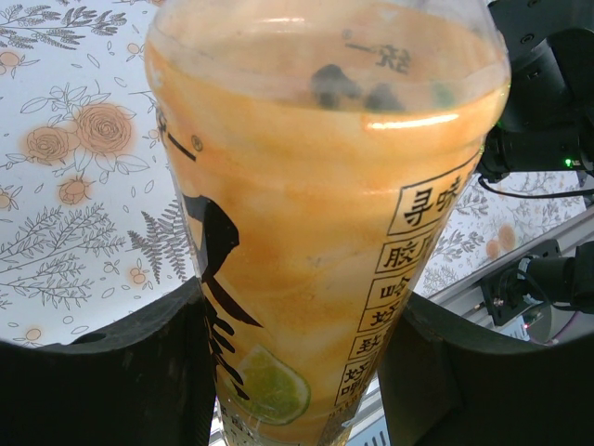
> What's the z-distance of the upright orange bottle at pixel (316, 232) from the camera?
Depth: 0.060 m.
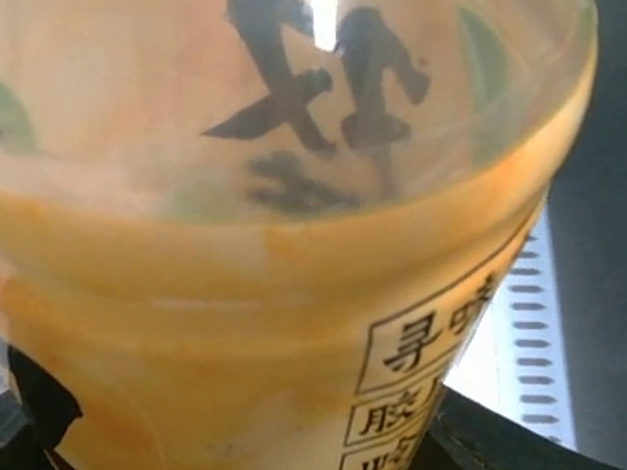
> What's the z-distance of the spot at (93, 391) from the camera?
Depth: 0.065 m.
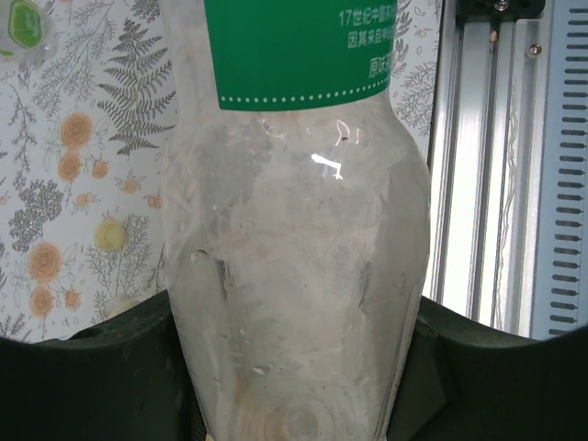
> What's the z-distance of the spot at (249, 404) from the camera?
Depth: 0.077 m.
